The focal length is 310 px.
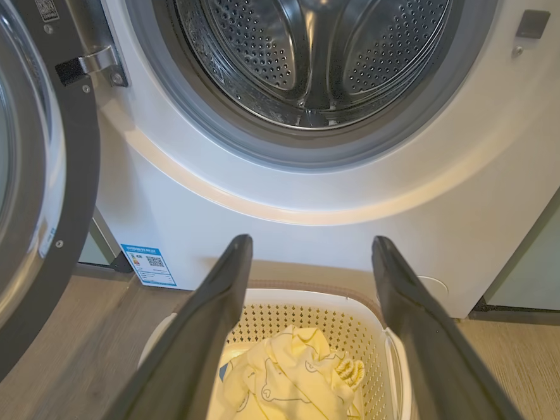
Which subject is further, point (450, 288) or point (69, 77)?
point (450, 288)

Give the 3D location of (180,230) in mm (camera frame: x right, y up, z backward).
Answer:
(-147, -31, -482)

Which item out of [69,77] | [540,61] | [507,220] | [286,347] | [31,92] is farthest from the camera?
[286,347]

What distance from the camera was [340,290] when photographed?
445 millimetres

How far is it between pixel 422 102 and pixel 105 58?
31.8 cm

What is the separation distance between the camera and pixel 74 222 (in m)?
0.323

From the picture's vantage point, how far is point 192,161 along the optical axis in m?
0.406

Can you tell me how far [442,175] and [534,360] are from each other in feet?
1.348

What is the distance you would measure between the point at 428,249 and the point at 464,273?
0.080 m

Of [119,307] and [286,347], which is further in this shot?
[119,307]

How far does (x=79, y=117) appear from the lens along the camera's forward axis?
0.996ft

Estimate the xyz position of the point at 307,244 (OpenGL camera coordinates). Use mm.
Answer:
(39, -51, -451)

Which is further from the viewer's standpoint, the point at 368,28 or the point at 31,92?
the point at 368,28

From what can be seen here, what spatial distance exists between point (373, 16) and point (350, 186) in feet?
0.622

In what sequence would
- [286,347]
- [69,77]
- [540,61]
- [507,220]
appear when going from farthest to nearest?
1. [286,347]
2. [507,220]
3. [69,77]
4. [540,61]

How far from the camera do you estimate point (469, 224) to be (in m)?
0.368

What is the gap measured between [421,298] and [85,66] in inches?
13.78

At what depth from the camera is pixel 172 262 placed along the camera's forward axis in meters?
0.549

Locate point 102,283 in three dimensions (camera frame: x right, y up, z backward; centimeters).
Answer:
(-36.7, -15.2, -68.1)

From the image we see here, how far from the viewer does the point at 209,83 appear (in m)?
0.338

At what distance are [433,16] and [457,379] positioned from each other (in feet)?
0.975

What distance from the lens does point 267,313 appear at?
18.69 inches

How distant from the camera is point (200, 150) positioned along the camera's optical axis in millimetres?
391
